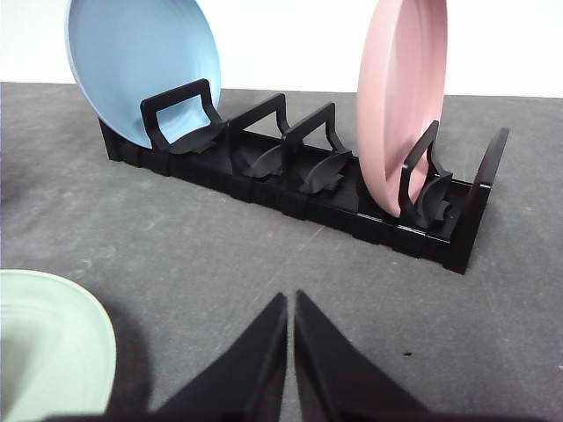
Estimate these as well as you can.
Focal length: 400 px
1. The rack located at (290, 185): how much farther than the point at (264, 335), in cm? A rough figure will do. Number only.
27
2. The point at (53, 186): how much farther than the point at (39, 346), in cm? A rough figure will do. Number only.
17
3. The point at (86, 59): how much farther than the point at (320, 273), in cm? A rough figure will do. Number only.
8
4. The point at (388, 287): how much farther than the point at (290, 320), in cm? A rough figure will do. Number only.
4
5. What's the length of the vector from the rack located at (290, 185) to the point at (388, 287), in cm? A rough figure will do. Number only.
13
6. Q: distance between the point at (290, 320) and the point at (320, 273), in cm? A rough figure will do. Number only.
6
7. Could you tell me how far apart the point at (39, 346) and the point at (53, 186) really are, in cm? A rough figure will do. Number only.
22
